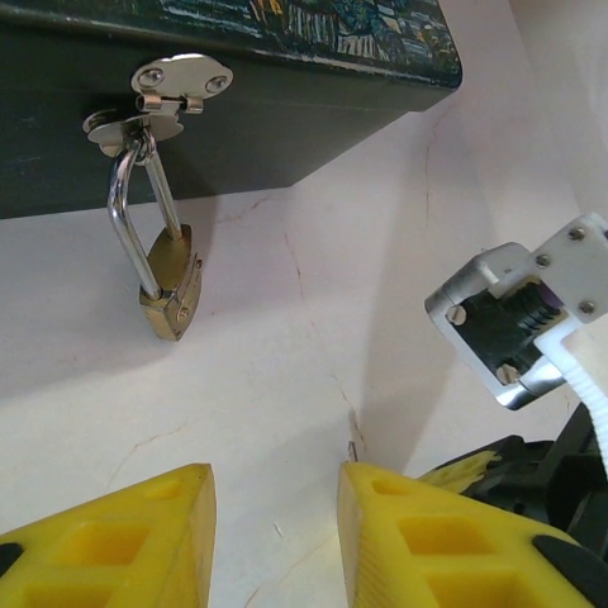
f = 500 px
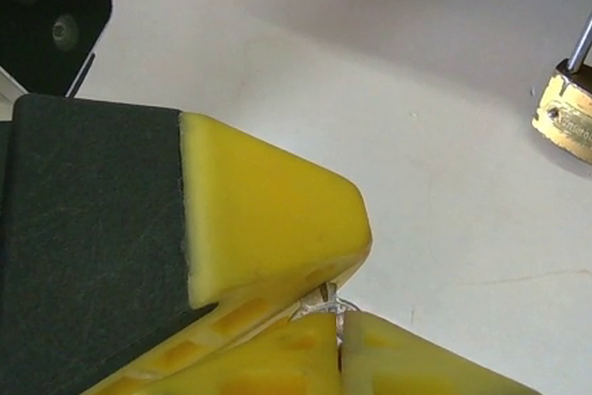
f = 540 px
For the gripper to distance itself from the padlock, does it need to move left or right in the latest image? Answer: Left.
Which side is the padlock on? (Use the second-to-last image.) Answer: Left.
